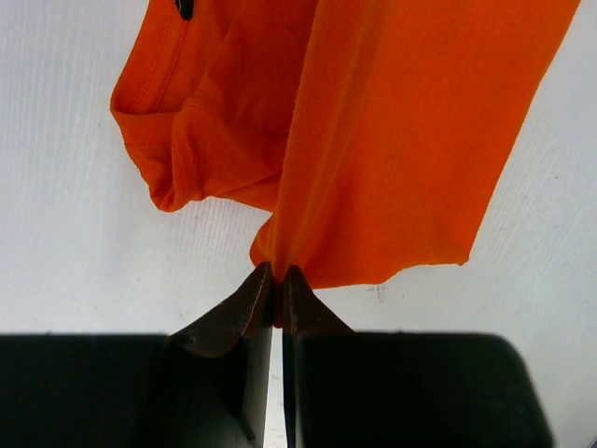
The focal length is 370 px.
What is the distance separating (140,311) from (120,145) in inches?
4.61

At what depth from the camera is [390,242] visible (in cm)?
23.1

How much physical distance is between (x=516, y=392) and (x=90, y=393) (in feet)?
0.121

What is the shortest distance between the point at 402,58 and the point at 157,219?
0.576 feet

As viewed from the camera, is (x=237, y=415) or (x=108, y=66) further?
(x=108, y=66)

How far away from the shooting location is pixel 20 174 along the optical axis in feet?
0.709

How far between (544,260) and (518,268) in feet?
0.071

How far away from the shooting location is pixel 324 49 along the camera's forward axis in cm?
12.4

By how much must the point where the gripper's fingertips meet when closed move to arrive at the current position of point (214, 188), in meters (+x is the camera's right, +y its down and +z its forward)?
(-0.042, -0.041, 0.065)

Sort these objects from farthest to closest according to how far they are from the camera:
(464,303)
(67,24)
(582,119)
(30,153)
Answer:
(464,303) → (582,119) → (30,153) → (67,24)

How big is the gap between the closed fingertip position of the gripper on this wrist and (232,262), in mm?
110

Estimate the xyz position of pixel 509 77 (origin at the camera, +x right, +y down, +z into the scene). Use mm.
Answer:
(130, -92, 218)

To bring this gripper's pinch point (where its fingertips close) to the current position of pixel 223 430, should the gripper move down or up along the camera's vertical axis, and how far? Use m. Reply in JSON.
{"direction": "down", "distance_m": 0.019}

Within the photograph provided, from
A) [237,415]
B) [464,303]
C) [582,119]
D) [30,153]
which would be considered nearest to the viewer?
[237,415]

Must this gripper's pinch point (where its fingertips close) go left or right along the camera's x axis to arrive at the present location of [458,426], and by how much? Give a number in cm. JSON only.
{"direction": "right", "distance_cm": 1.9}

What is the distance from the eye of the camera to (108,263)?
243mm

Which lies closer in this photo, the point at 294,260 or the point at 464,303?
the point at 294,260

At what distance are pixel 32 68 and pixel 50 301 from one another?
14.9 cm

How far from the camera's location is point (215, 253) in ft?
0.816

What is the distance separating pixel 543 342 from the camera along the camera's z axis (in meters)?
0.312

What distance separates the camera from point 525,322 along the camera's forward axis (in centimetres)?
30.1

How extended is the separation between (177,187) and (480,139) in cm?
18.9

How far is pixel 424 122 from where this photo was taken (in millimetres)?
217

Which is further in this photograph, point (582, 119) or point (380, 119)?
point (582, 119)

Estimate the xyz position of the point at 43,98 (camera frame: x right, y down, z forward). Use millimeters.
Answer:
(-141, -74, 203)

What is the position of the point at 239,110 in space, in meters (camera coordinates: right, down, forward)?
(-0.032, -0.068, 0.209)

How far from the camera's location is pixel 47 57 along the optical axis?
0.195 metres
